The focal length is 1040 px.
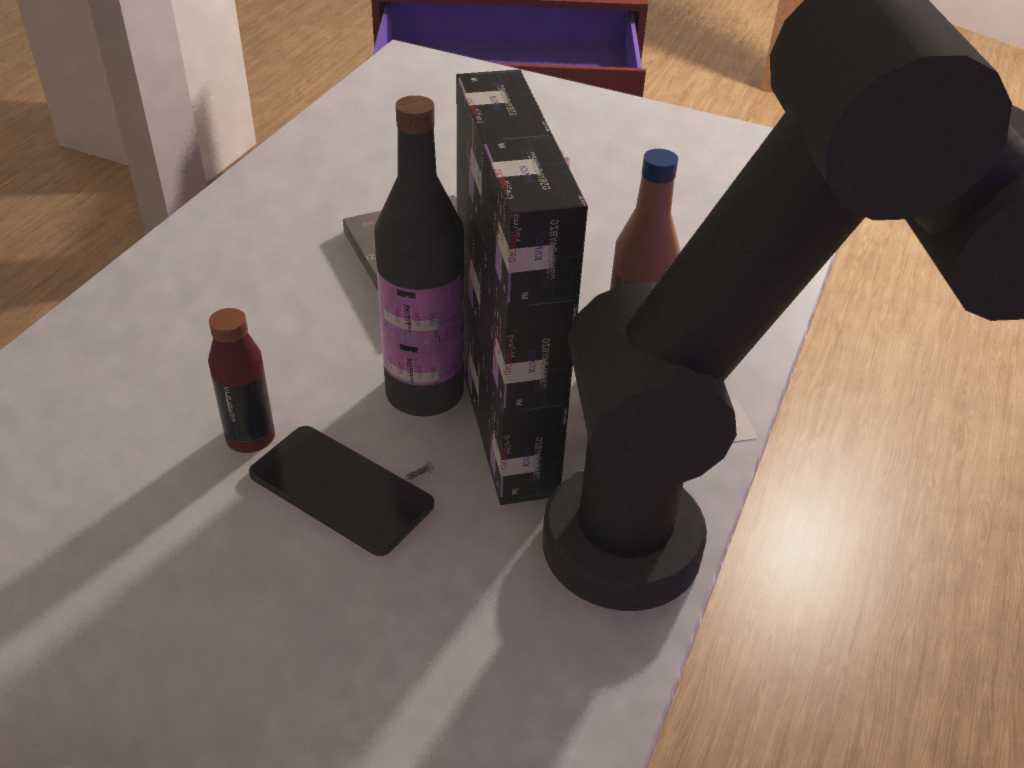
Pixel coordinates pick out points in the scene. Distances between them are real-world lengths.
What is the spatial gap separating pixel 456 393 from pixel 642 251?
0.219 m

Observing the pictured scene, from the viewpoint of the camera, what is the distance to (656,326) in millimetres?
686

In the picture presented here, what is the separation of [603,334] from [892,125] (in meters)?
0.244

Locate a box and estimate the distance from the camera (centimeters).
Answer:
[517, 279], 73.5 centimeters

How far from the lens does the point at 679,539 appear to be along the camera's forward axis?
2.734ft

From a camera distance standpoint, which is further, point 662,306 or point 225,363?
point 225,363

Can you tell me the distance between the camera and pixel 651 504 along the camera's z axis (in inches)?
30.54

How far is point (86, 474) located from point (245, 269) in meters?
0.317

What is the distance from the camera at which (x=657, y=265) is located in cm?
93.3

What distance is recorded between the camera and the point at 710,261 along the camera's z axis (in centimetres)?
65.1

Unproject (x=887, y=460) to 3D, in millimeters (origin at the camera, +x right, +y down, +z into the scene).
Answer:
(742, 151, 2045)

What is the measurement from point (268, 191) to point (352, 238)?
6.40 inches

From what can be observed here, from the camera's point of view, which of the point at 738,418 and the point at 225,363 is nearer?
the point at 225,363

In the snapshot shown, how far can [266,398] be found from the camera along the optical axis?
3.000 ft

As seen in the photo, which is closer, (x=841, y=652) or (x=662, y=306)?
(x=662, y=306)

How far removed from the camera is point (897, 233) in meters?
2.636

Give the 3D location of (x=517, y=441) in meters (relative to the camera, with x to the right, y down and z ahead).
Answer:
(0.005, 0.047, 0.848)

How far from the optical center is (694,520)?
0.848 meters
